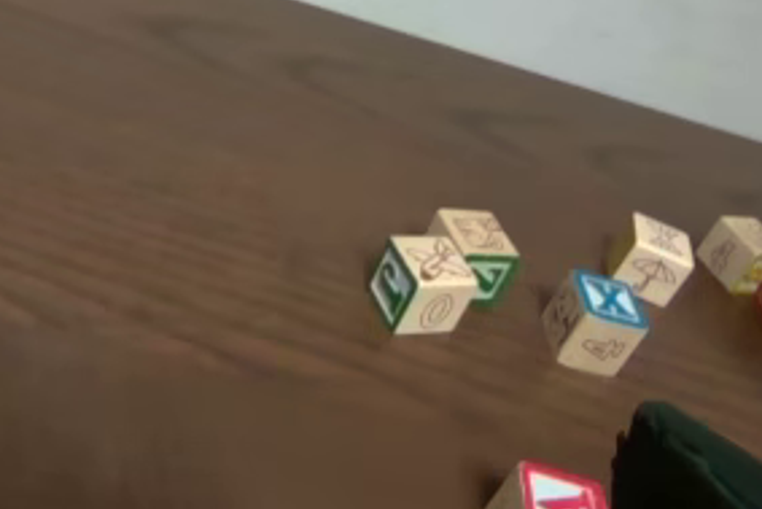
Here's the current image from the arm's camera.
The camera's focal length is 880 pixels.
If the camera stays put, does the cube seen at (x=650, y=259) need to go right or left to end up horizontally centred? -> Left
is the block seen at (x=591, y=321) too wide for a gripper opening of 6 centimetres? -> No
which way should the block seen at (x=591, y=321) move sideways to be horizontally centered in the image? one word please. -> Left
